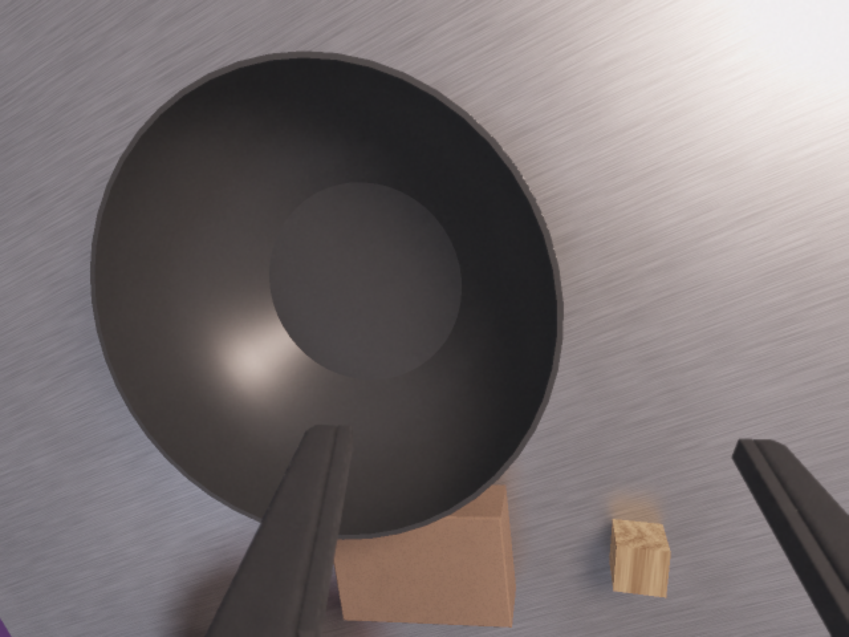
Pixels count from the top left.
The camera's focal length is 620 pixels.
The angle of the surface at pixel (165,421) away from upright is 7 deg.
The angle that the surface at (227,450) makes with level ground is 72 deg.
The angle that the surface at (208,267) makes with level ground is 41 deg.
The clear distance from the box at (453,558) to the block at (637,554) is 45 millimetres.
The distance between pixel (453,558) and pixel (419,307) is 114 millimetres.
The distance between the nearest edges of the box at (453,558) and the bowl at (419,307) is 20 millimetres.
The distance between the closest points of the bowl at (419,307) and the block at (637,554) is 76 millimetres.
